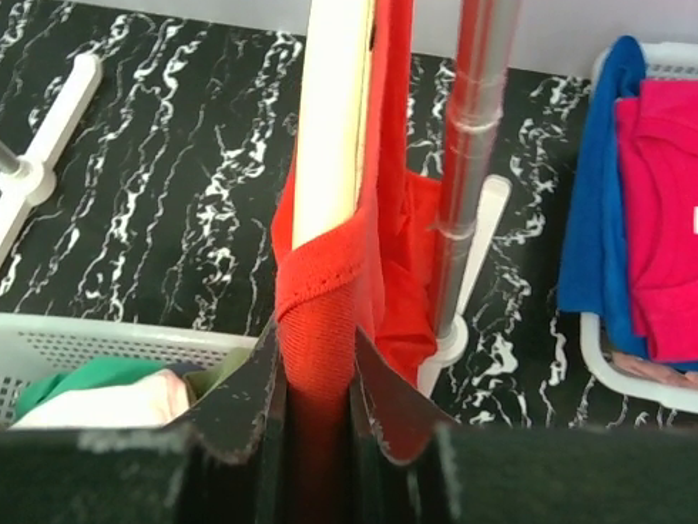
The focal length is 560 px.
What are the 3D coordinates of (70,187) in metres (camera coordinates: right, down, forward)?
(-0.339, -0.091, 0.662)

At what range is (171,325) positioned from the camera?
59.2 cm

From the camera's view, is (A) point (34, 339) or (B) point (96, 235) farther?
(B) point (96, 235)

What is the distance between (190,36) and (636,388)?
66.2 cm

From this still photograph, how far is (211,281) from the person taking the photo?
0.608 m

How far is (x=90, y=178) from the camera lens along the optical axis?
664 mm

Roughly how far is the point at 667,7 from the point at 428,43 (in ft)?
0.830

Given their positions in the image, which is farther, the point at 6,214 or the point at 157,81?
the point at 157,81

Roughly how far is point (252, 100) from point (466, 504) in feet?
2.310

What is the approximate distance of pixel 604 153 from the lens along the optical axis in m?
0.516

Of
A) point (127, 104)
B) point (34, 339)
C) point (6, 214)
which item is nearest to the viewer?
point (34, 339)

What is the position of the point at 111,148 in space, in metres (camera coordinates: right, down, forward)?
(-0.295, -0.141, 0.678)

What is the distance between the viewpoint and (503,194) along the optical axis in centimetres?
62.2

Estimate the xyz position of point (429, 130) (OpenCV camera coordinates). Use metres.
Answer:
(0.094, -0.155, 0.660)

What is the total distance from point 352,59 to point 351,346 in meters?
0.055

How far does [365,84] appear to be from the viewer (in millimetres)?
109

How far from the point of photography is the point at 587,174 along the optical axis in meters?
0.510

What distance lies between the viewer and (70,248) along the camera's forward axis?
24.88 inches

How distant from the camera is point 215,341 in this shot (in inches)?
18.60

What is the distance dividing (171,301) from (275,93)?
288 mm

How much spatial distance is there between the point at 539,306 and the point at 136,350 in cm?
39.8

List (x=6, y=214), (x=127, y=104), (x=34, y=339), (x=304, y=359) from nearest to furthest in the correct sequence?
(x=304, y=359) → (x=34, y=339) → (x=6, y=214) → (x=127, y=104)
